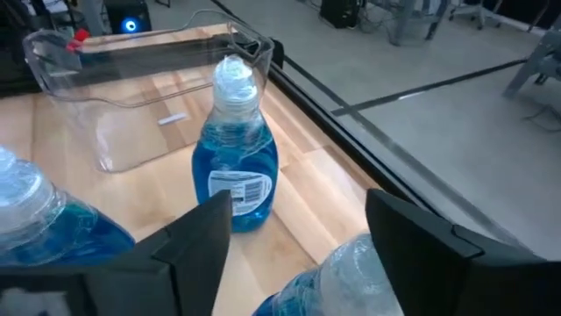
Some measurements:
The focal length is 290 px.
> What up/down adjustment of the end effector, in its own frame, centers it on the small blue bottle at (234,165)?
Down 2.8 centimetres
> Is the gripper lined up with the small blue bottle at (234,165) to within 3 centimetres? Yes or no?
No
